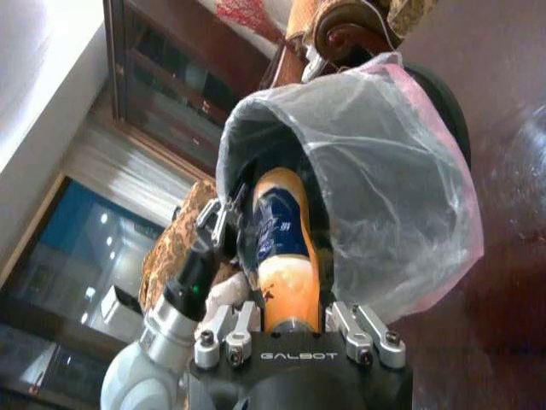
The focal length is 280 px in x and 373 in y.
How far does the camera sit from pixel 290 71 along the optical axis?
1924 mm

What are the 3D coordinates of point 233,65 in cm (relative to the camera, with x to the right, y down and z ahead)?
(-38.4, -100.1, 255.0)

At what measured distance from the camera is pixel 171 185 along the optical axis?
133.95 inches

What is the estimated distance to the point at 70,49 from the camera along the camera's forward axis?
2414 mm

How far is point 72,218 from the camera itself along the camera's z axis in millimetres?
3002

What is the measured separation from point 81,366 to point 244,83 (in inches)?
102.90

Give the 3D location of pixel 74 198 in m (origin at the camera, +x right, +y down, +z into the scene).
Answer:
(-2.207, -0.099, 3.038)

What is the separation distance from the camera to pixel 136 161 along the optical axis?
3.301 m

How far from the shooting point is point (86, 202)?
10.139 ft

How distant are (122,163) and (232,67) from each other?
164.1 centimetres

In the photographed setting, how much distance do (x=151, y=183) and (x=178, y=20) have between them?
150.9 centimetres

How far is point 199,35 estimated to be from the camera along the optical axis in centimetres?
243.9

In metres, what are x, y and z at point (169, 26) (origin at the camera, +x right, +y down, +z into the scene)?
(-0.900, -1.171, 2.351)

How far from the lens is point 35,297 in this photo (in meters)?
2.699

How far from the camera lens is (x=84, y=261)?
9.697 ft
